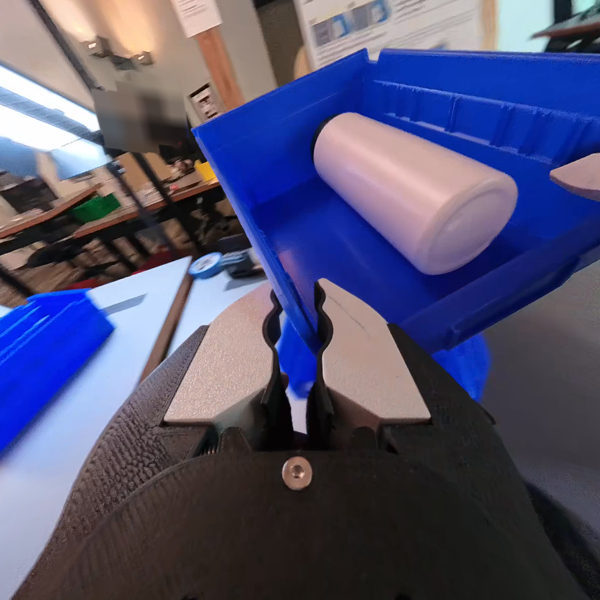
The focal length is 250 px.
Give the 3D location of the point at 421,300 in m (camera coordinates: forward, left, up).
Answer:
(0.195, -0.094, 0.000)

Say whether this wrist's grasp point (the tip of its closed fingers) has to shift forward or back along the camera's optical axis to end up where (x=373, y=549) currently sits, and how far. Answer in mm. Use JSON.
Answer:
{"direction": "back", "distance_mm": 103}

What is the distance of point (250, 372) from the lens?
7.5cm

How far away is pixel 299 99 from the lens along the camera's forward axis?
10.91 inches

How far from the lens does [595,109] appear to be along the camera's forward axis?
0.465 feet

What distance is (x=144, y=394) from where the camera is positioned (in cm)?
6.9

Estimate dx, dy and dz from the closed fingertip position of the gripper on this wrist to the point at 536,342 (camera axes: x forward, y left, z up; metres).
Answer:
(0.180, -0.305, -0.065)

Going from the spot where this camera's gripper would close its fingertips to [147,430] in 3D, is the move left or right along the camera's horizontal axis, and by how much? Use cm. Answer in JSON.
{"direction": "left", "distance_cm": 3.6}

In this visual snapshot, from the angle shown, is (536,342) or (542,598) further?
(536,342)

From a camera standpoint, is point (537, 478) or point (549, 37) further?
point (549, 37)

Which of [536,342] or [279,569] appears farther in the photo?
[536,342]

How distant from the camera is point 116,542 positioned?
41 millimetres

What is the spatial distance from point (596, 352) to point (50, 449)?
74.6 centimetres

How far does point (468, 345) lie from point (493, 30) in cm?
54.1

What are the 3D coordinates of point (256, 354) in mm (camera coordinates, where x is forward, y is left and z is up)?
(81, 14, -18)

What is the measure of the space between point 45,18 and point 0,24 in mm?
3969

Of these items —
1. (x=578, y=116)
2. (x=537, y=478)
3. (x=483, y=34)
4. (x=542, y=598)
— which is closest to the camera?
(x=542, y=598)

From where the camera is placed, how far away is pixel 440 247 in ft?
0.532

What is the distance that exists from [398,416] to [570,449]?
317 mm

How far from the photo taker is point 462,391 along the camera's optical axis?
6.9cm

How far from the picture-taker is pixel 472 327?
0.133 meters

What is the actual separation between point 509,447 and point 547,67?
0.315 m

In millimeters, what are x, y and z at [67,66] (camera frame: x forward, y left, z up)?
(3271, 3015, 3039)

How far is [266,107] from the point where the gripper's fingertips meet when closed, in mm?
236

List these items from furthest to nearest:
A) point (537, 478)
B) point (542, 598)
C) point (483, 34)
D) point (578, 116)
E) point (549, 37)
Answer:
1. point (549, 37)
2. point (483, 34)
3. point (537, 478)
4. point (578, 116)
5. point (542, 598)

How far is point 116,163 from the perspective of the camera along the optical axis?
0.678 m

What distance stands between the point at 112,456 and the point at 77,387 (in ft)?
1.861
